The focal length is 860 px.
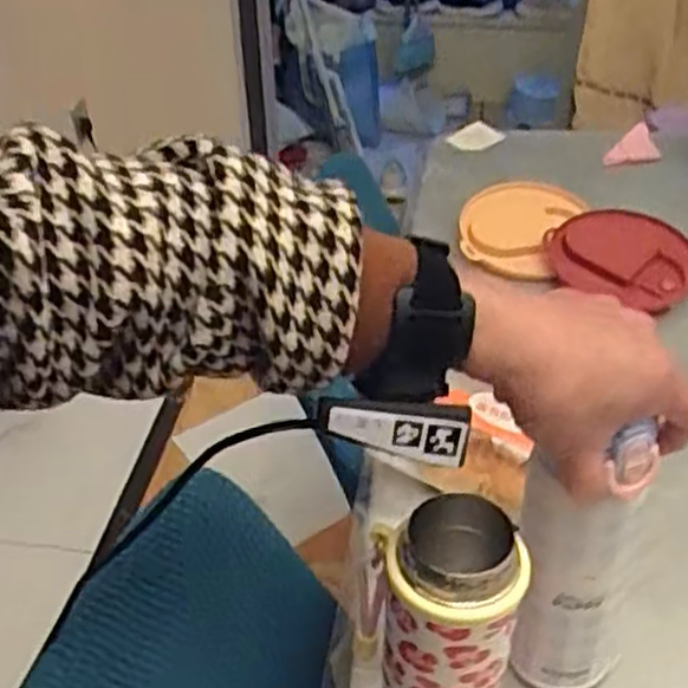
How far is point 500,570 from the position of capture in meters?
0.411

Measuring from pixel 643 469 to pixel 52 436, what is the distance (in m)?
1.372

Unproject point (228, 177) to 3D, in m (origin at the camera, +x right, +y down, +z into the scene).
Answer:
(-0.044, -0.062, 0.330)

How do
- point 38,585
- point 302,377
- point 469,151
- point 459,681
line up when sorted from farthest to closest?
point 38,585, point 469,151, point 459,681, point 302,377

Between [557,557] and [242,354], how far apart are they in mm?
233

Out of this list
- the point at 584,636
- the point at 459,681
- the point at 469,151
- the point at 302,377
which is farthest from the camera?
the point at 469,151

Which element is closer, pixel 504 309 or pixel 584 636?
pixel 504 309

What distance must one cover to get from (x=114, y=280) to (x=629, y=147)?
1025 millimetres

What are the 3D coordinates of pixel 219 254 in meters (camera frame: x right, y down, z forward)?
(-0.047, -0.033, 0.322)

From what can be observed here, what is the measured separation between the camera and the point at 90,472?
1579mm

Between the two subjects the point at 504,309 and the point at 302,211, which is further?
the point at 504,309

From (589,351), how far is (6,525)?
147.2 centimetres

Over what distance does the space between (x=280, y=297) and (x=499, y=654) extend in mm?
245

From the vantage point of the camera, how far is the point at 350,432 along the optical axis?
0.387m

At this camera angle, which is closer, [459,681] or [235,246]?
[235,246]

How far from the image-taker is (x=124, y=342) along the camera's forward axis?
13.00 inches

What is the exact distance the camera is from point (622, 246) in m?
0.922

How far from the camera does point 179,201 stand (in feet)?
1.075

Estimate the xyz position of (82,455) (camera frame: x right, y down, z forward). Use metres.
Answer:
(-0.494, 0.211, 1.586)

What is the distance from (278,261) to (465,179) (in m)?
0.967

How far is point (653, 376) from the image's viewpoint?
39.9 cm

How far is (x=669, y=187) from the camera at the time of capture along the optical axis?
4.705ft

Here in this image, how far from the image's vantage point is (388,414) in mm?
385
